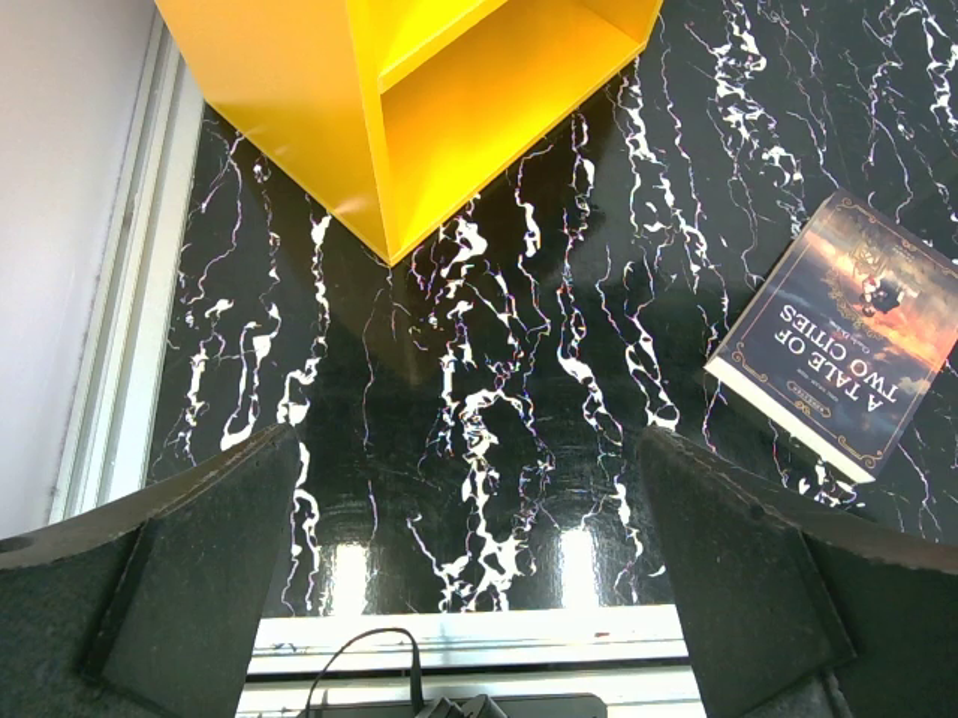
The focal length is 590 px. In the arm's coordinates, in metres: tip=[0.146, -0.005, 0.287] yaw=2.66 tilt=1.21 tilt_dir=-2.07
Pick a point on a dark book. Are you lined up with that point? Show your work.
Dark book: pixel (840, 344)
Going straight down, the gripper lands at: (458, 525)
Offset right in the picture: about 0.296 m
Offset up in the picture: about 0.138 m
Picture right, in the arm's axes = (cos(yaw), sin(yaw)) = (cos(2.66), sin(2.66)) = (-0.886, 0.463)
Picture up, in the arm's axes = (-sin(yaw), cos(yaw)) = (-0.463, -0.886)
Move = offset right * picture right + offset up * picture up = 0.296 * (-0.886, 0.463) + 0.138 * (-0.463, -0.886) = (-0.326, 0.015) m
Target = tip + move = (0.146, -0.005) + (-0.326, 0.015) = (-0.180, 0.010) m
Length of the move = sqrt((-0.326)^2 + 0.015^2) = 0.326 m
Lined up (within 0.02 m)? 0.326 >= 0.02, so no
